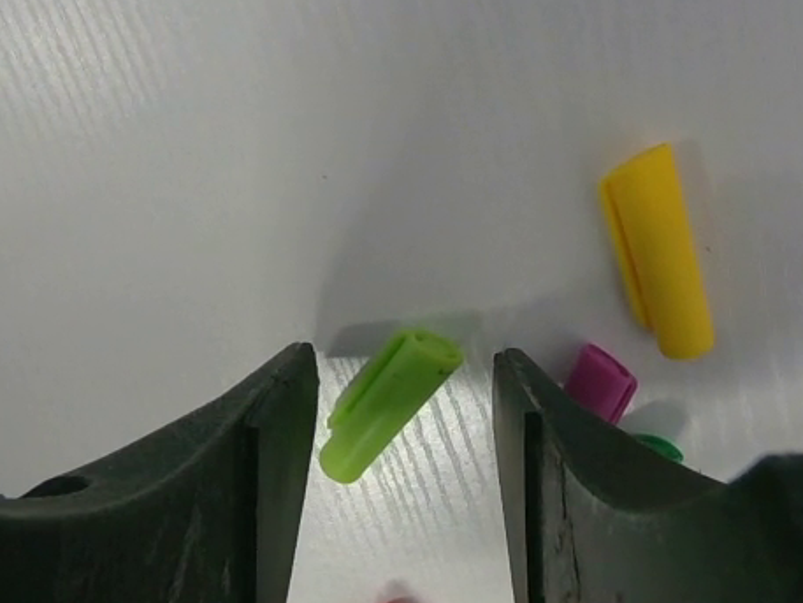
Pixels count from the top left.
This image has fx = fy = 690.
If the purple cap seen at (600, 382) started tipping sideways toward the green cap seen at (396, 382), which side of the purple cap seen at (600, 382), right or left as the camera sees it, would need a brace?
left
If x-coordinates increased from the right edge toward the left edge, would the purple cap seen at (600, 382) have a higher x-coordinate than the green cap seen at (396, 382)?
no
